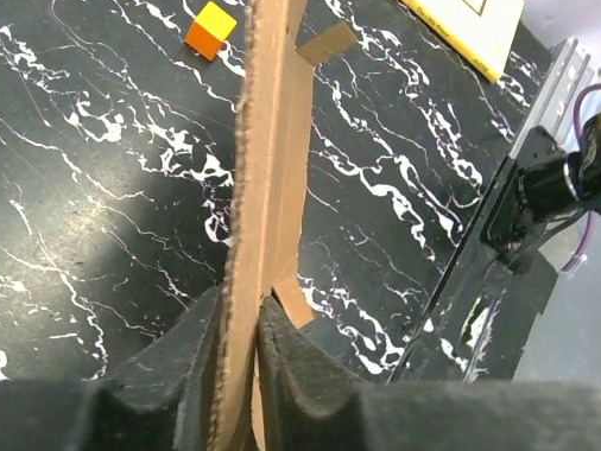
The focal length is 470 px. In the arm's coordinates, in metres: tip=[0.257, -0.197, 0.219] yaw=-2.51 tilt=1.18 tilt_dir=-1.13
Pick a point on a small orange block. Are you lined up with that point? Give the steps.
Small orange block: pixel (213, 24)
Where the gripper would land if lowered vertically: (122, 342)
Error right in the picture ≈ 0.047 m
Error up in the picture ≈ 0.258 m
Picture right, in the arm's axes = (cos(yaw), sin(yaw)) = (cos(-2.51), sin(-2.51)) = (-0.807, -0.590)
Picture up, in the arm's axes = (-sin(yaw), cos(yaw)) = (0.590, -0.807)
Move = error right * picture right + error up * picture up = 0.047 * (-0.807, -0.590) + 0.258 * (0.590, -0.807) = (0.114, -0.236) m
New position = tip + move = (0.257, -0.197) + (0.114, -0.236) = (0.371, -0.433) m
Distance to move = sqrt(0.114^2 + (-0.236)^2) = 0.262 m
Lined up (within 0.02 m)? 0.262 >= 0.02, so no
